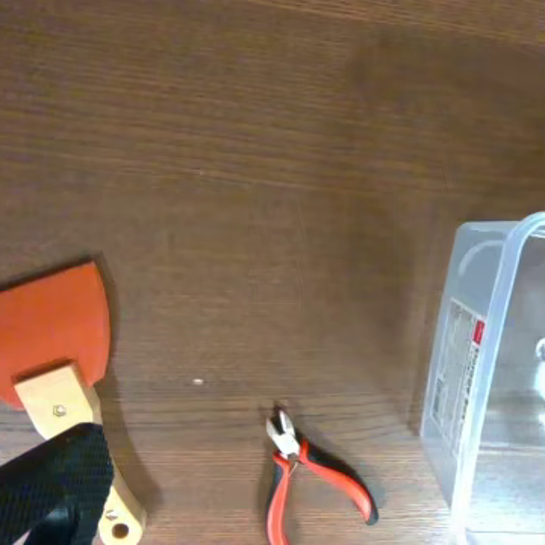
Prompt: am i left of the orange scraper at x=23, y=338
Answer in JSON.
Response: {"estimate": false}

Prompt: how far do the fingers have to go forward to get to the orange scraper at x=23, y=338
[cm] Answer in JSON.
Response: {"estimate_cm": 17.2}

